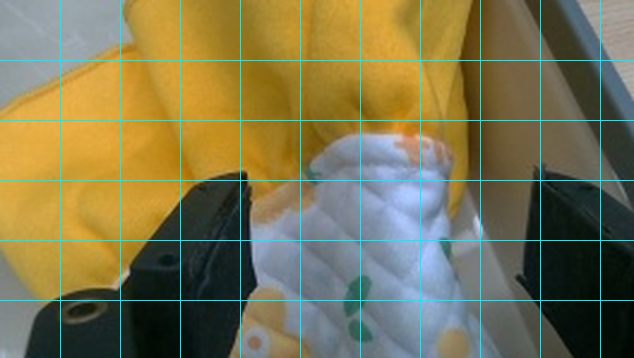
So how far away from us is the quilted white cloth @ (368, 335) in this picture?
Close to 10.5cm.
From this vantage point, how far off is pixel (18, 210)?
Around 15.4cm.
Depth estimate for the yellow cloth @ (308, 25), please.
Its depth is about 11.1cm.
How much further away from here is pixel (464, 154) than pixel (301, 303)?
Around 3.9cm, I think.
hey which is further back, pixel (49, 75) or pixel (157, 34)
Pixel (49, 75) is the farther one.
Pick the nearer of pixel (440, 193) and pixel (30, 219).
That would be pixel (440, 193).
